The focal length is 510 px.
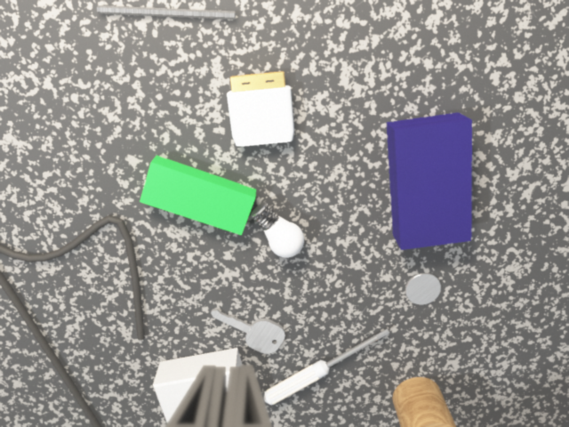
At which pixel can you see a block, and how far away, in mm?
[197, 195], 324 mm

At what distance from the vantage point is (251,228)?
350 millimetres

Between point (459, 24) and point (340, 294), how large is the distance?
197 millimetres

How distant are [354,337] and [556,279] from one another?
0.154 meters

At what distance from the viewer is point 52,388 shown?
1.304ft

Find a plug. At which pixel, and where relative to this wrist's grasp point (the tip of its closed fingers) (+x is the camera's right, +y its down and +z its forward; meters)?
(260, 108), offset (-0.001, -0.104, 0.190)

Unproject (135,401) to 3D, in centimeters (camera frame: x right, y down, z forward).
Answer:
(-11.9, 15.0, 40.4)

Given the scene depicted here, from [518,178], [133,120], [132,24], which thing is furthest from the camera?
[518,178]

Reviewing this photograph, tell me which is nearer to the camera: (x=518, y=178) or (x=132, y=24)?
(x=132, y=24)

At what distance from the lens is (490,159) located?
0.336 meters

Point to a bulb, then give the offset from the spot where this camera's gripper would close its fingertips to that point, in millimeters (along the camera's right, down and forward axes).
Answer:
(278,231), offset (9, -29, 213)

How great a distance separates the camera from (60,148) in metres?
0.326

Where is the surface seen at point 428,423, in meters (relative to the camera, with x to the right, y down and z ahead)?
(0.102, 0.149, 0.358)

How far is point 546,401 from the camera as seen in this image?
0.414 metres

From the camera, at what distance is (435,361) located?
397mm

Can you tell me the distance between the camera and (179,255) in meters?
0.357

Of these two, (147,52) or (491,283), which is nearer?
(147,52)

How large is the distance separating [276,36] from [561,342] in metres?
0.314

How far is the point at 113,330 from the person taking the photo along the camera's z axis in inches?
14.91

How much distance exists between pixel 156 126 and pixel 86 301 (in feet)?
0.467

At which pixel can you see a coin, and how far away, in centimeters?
[422,288], 36.9 centimeters

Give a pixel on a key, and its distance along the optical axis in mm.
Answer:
(256, 332), 378 mm
